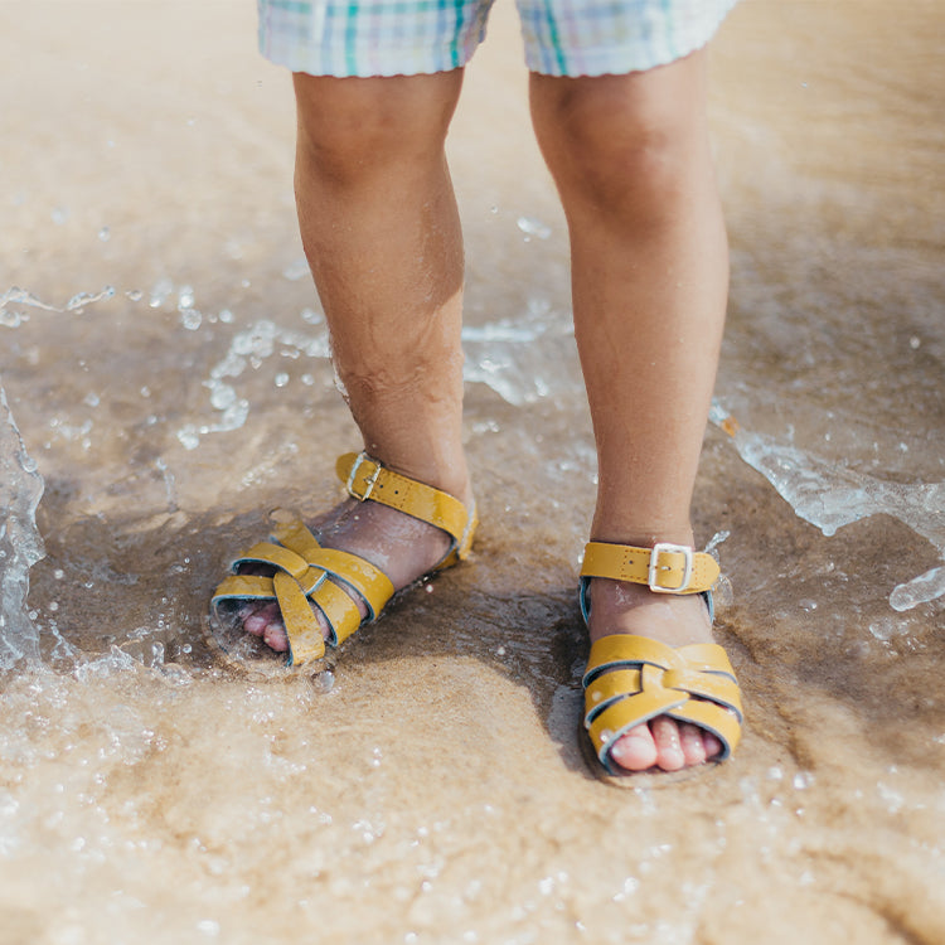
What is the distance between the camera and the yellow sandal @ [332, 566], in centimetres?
63.2 cm.
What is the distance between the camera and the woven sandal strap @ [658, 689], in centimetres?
56.5 cm.
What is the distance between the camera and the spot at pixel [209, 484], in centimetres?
74.3 cm.
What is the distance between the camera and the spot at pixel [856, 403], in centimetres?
78.8 cm.
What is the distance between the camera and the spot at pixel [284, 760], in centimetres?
55.0 cm.
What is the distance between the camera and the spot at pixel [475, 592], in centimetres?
66.5 cm.
